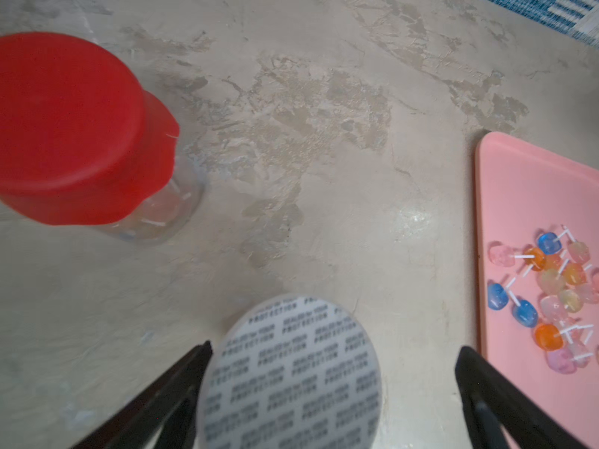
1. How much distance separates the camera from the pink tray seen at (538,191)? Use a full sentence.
The distance between the lens and the pink tray is 11.8 inches.
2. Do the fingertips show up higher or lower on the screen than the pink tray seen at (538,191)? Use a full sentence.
In the 2D image, the fingertips appear lower than the pink tray seen at (538,191).
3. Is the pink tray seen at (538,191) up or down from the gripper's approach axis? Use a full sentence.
In the end effector's frame, pointing straight at the pink tray seen at (538,191) requires the gripper to move down.
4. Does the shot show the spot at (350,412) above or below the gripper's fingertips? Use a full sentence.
The spot at (350,412) appears below the gripper's fingertips in the shot.
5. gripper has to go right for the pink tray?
yes
